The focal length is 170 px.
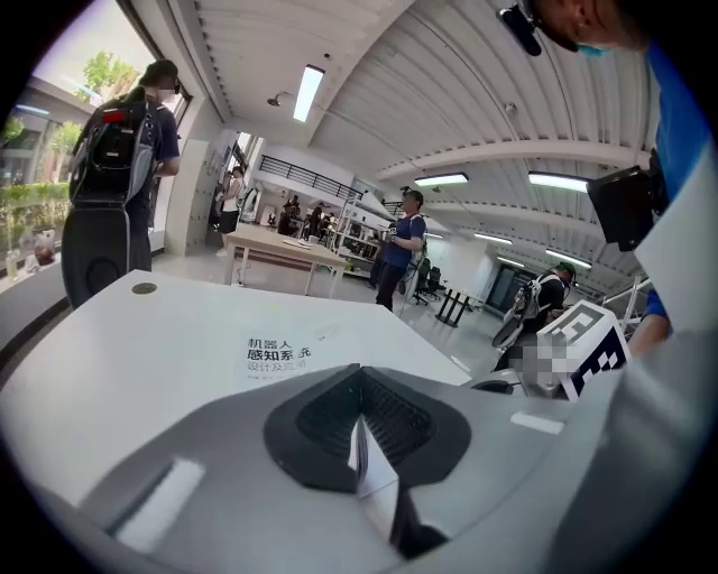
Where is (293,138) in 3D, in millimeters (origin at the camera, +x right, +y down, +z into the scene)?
(-1450, -3305, 2953)

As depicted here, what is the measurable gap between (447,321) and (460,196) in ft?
10.182

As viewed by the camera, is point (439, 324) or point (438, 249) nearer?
point (439, 324)

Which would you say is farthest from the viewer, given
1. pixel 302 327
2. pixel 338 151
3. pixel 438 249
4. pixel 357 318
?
pixel 438 249

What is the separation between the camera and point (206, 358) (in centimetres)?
17.8

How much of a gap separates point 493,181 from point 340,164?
3434 millimetres

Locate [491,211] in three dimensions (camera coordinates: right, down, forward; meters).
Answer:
(3.200, -1.785, 3.255)

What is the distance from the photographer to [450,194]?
3692mm

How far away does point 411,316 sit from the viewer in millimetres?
3219

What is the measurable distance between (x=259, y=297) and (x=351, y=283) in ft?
12.016

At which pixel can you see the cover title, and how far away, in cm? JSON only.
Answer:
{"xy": [277, 358], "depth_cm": 23.2}

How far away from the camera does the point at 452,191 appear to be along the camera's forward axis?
139.15 inches

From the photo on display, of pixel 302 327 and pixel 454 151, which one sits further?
pixel 454 151

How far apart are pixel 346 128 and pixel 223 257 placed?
131.56 inches

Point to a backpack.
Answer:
(118, 181)

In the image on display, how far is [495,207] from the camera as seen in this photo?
3.163 m

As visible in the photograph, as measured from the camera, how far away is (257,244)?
3.750ft

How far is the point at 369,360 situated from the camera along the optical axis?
1.022 ft

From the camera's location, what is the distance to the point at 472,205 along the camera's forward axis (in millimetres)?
3662
